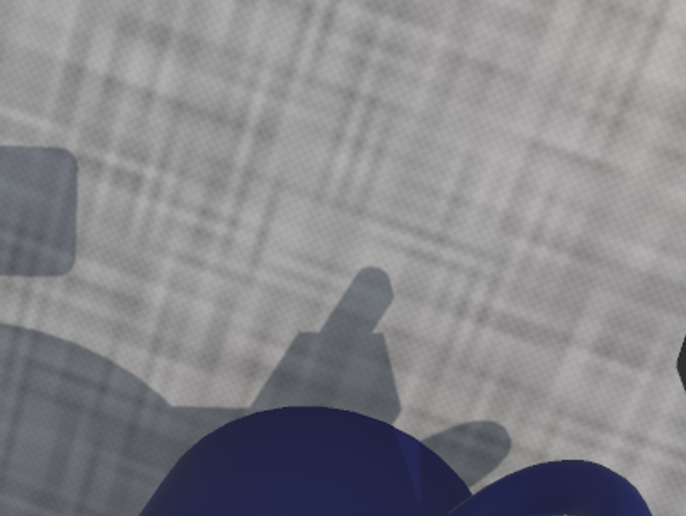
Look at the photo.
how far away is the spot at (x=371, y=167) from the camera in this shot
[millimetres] About 175 mm.
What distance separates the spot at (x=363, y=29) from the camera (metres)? 0.169 m from the camera.
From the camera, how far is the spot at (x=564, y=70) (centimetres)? 16.5 cm, roughly.
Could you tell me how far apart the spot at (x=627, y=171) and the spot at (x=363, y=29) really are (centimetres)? roughly 6.0 cm
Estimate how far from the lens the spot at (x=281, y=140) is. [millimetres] 177 mm, roughly.
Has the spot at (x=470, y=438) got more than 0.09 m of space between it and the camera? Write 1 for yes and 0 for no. 1
